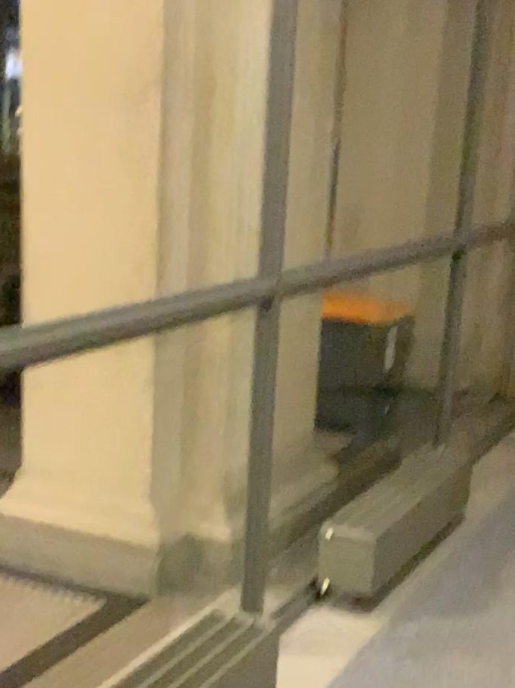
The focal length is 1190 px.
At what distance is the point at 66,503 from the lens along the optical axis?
4.18 metres

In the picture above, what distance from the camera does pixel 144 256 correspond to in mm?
4061

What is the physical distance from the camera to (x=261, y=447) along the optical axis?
3484 mm

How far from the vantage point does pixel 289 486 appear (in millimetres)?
4669

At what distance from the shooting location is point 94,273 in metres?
4.08

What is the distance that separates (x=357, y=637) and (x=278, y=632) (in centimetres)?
36

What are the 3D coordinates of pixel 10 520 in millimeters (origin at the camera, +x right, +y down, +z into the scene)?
(-885, 631, 4240)

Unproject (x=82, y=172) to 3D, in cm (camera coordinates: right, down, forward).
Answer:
(-58, -56, 401)

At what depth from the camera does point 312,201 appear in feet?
15.7

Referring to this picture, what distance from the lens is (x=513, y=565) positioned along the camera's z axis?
4730 millimetres

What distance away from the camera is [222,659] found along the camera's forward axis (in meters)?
3.09

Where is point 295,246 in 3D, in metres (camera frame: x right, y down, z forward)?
(0.15, -0.38, 4.70)

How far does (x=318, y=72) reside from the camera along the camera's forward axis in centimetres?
473
